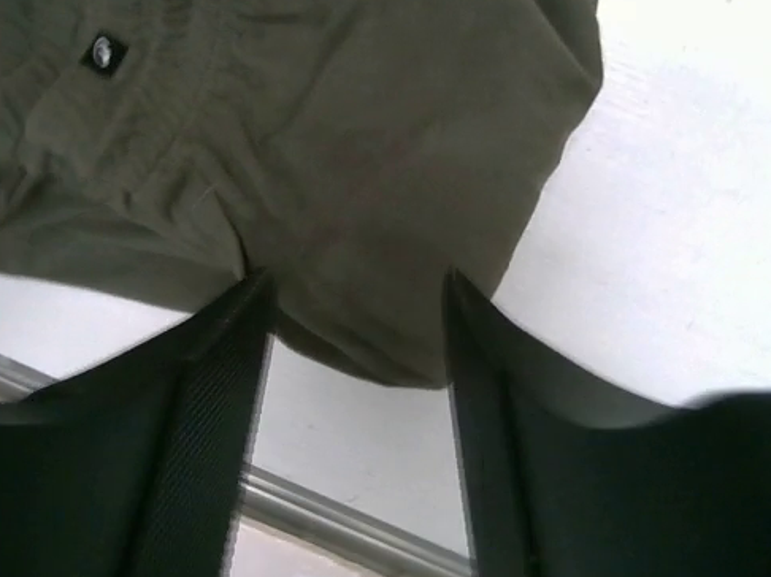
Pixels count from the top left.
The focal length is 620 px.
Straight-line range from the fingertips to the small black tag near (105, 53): 156 mm.
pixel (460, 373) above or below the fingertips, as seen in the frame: Below.
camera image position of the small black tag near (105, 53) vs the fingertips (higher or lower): Higher.
